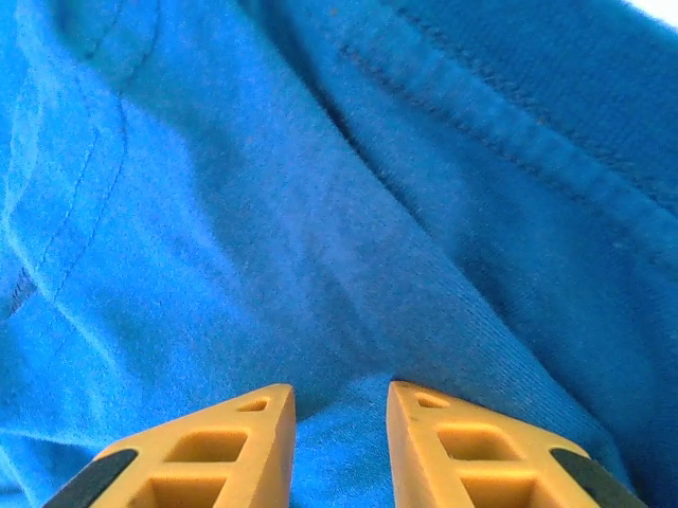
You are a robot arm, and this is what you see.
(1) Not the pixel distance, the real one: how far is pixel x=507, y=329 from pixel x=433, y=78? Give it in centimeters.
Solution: 5 cm
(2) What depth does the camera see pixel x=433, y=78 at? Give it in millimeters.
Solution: 67 mm
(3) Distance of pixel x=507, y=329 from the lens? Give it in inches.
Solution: 3 in
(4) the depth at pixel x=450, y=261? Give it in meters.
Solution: 0.08 m
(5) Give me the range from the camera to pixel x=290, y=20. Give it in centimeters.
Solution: 7 cm
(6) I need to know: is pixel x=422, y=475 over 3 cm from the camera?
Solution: Yes
